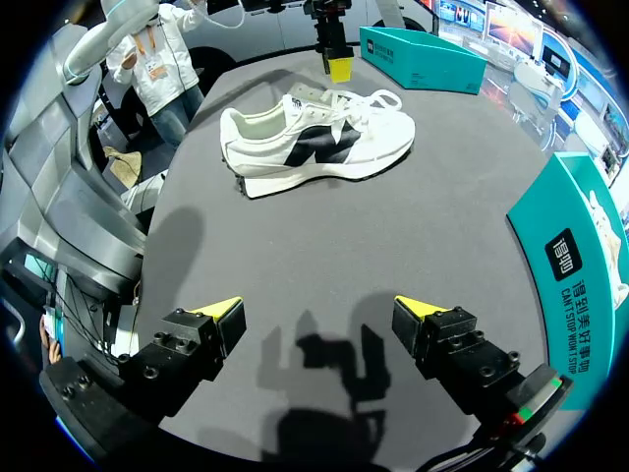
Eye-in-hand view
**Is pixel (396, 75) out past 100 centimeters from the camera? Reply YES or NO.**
NO.

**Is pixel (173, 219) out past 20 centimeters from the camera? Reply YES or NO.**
YES.

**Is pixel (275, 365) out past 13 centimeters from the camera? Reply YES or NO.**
YES.

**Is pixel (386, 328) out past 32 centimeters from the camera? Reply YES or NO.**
NO.

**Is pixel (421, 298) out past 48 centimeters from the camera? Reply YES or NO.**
NO.

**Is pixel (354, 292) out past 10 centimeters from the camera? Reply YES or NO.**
YES.

